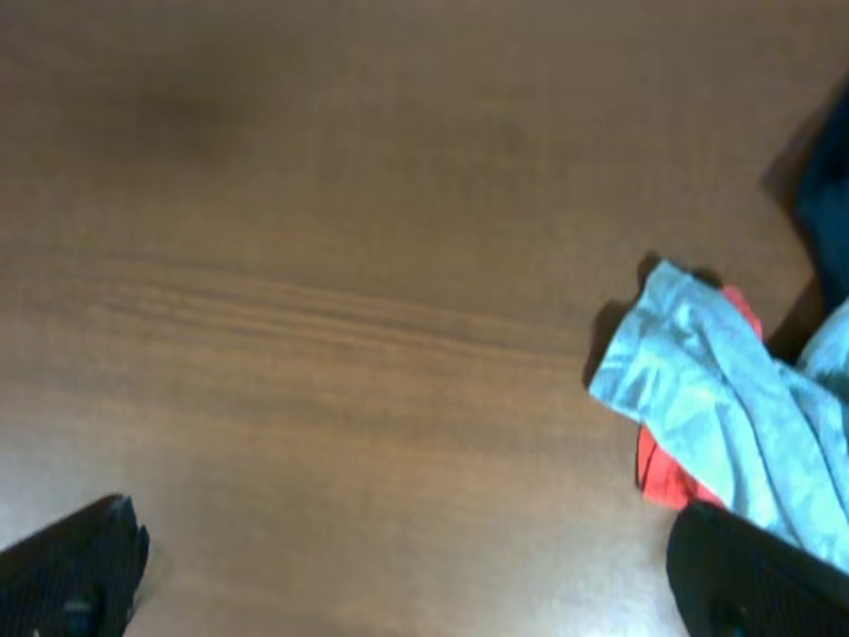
required lateral move for the light blue garment near (828, 443): right
the light blue garment near (828, 443) ahead of fingertips along the gripper's axis (millimeters): 192
